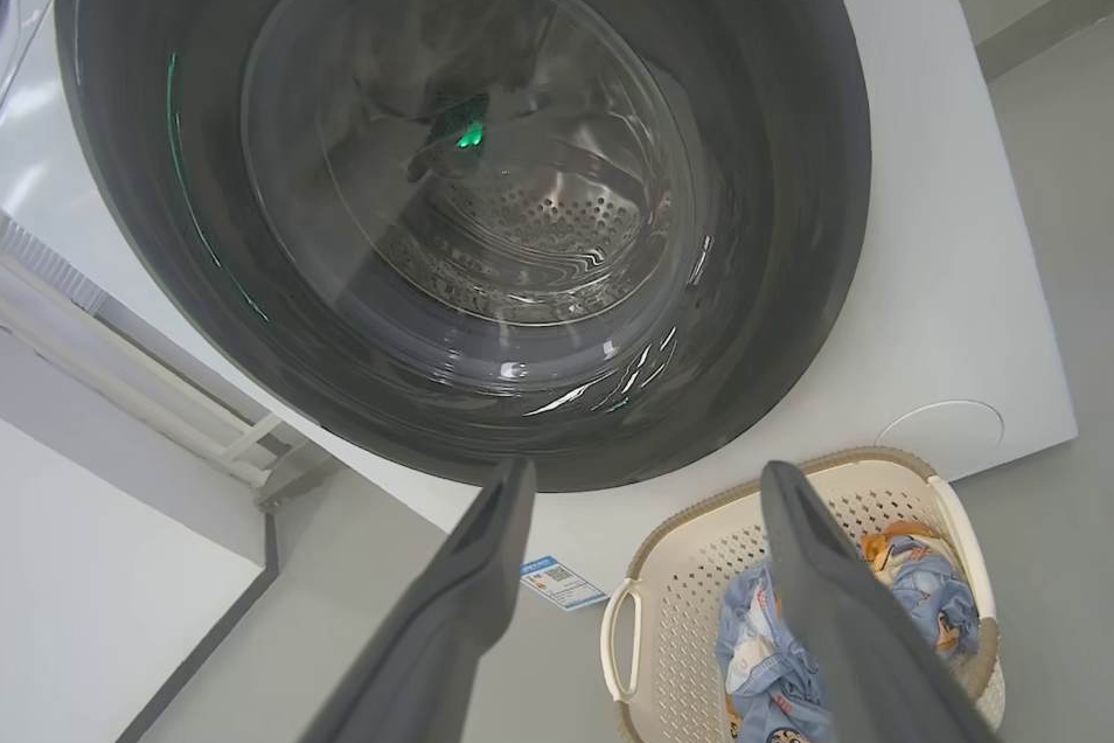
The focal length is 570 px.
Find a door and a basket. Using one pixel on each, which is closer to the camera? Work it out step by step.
Door: at (817, 199), depth ≈ 32.0 cm
Basket: at (642, 712), depth ≈ 47.9 cm
Comparison: 32.0 < 47.9
Answer: door
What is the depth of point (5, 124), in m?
0.365
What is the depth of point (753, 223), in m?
0.346
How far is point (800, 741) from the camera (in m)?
0.447
